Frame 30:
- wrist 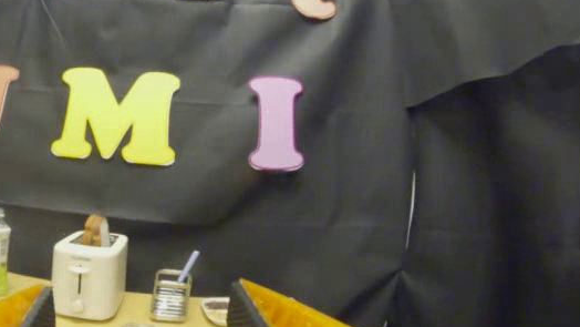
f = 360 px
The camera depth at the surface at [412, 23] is one hundred two centimetres.
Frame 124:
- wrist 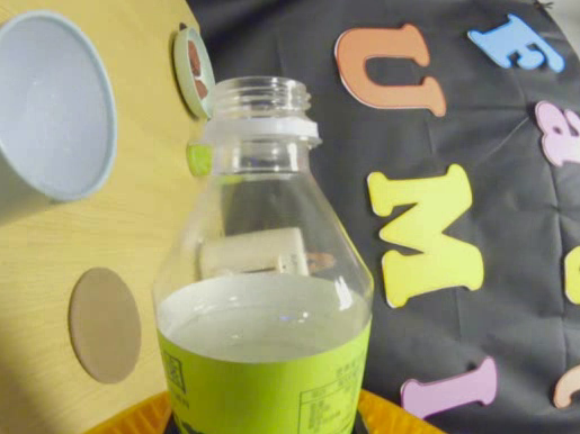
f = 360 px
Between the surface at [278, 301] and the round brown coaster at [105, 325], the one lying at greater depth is the round brown coaster at [105, 325].
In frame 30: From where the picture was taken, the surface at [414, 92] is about one hundred two centimetres away.
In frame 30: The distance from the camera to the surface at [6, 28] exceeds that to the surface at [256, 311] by sixty-three centimetres.
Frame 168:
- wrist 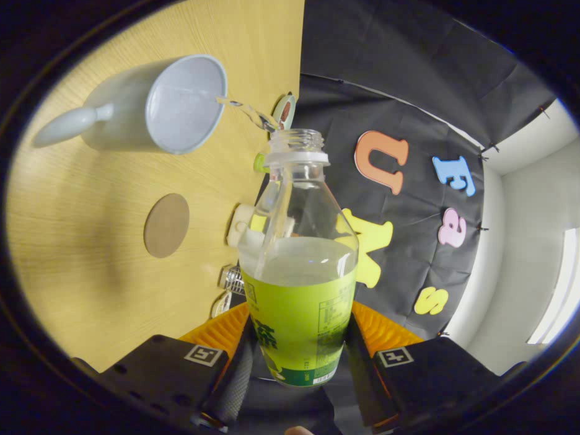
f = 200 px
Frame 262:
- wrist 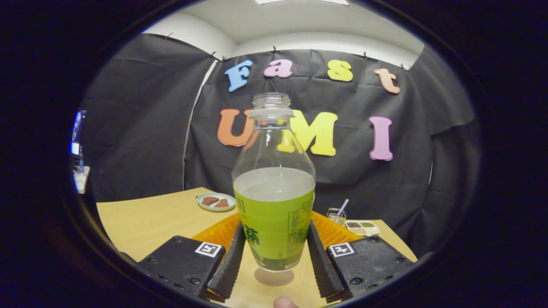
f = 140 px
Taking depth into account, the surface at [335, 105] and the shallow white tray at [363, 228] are seventy-nine centimetres apart.
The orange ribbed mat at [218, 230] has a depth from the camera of nine centimetres.
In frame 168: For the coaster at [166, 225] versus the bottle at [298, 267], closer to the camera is the bottle.
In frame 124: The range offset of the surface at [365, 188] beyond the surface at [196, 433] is seventy-six centimetres.
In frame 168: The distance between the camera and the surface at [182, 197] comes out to thirty-three centimetres.
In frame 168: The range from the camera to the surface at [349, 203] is eighty-five centimetres.
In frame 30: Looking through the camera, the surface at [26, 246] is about seventy-two centimetres away.
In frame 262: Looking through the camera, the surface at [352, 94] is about seventy-two centimetres away.
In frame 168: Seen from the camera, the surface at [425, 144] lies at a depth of eighty-six centimetres.
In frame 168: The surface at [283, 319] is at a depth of eight centimetres.
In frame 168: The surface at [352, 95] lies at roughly eighty-three centimetres from the camera.
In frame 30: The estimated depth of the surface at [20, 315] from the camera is nine centimetres.
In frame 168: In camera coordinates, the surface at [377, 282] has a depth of eighty-four centimetres.
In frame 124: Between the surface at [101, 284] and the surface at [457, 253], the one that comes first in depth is the surface at [101, 284].
